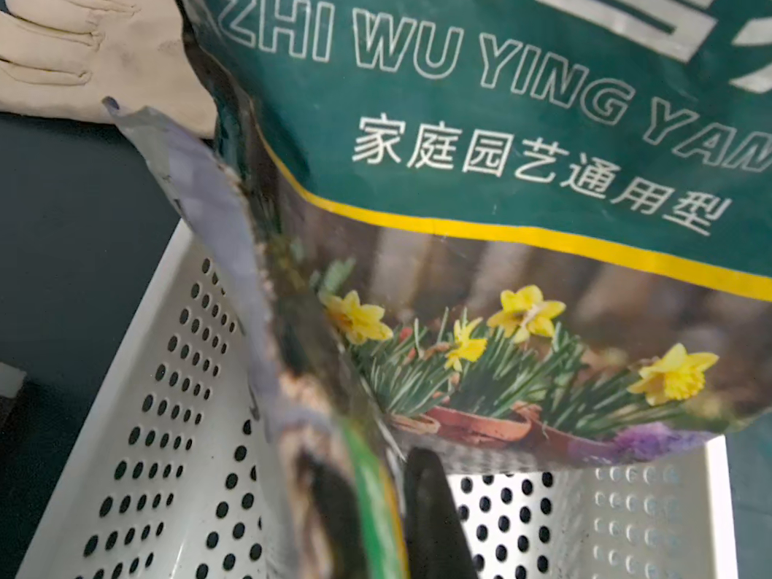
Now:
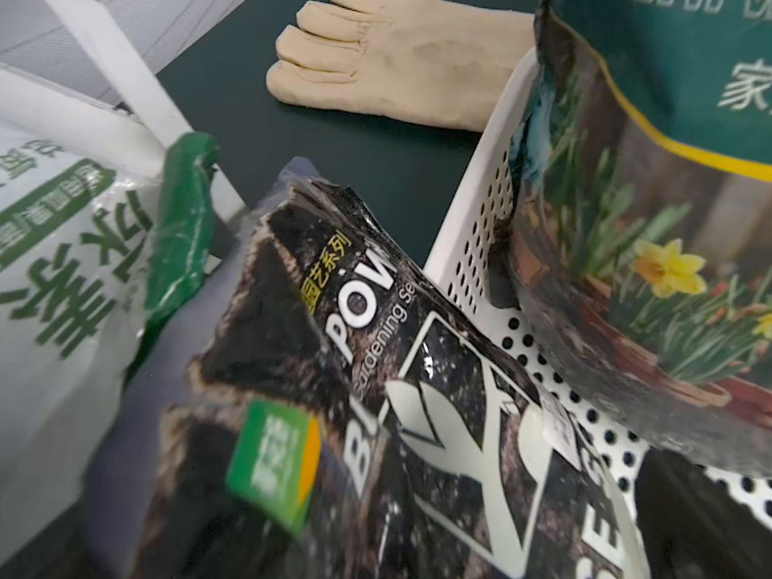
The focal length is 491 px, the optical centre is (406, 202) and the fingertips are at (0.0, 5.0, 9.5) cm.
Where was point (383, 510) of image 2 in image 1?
out of view
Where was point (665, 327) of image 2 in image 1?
[369, 370]
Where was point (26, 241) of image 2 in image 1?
out of view
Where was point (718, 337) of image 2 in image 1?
[417, 375]
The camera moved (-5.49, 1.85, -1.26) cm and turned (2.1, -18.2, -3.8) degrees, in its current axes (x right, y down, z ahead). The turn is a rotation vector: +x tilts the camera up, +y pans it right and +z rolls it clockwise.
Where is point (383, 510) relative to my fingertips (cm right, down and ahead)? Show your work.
Match in image 1: out of view, so can't triangulate
Estimated depth ~ 9.2 cm
Right of the camera ~ -0.4 cm
Down from the camera ~ 5.4 cm
Offset = (right, down, depth) - fingertips = (-0.4, 5.4, 9.2) - (0.0, 5.0, 9.5) = (-0.4, 0.4, -0.3) cm
Between the fingers? yes
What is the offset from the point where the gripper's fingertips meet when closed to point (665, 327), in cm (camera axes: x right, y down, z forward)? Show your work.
Match in image 1: (369, 370)
Lens distortion: small
With the camera's turn undone = (369, 370) rotated by (-2.1, 18.2, 3.8) degrees = (516, 397)
Disparity in x = 516 - 665 = -149 px
Pixels from centre = 516 - 406 = 110 px
Depth = (focal length * move right - pixels from centre * move ahead) / disparity = (491 * (-5.49) - 110 * (-1.26)) / (-149) = (-2695.59 - (-138.6)) / (-149) = -2556.99 / (-149) = 17.2 cm
Right of the camera ~ 9.1 cm
Down from the camera ~ 4.1 cm
Offset = (right, down, depth) - fingertips = (9.1, 4.1, 17.2) - (0.0, 5.0, 9.5) = (9.1, -0.9, 7.7) cm
Between the fingers? no
